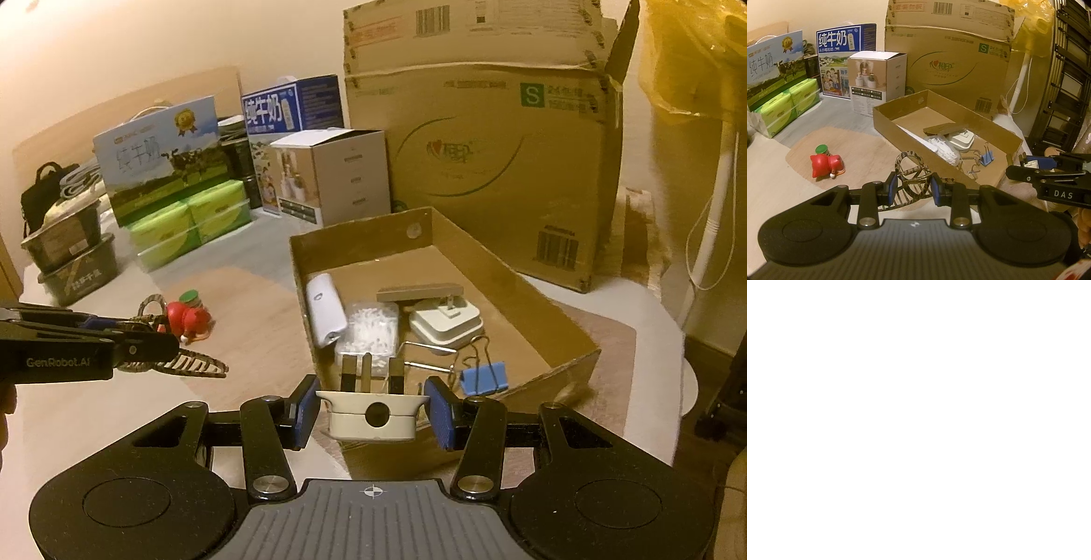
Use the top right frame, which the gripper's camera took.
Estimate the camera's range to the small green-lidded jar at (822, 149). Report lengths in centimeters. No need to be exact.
31 cm
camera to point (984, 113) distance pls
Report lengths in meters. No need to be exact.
0.51 m
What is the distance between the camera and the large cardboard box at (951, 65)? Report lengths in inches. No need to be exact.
18 in
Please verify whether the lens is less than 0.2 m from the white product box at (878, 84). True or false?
false
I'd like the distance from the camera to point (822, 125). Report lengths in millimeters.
426 mm
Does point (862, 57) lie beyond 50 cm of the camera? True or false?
false
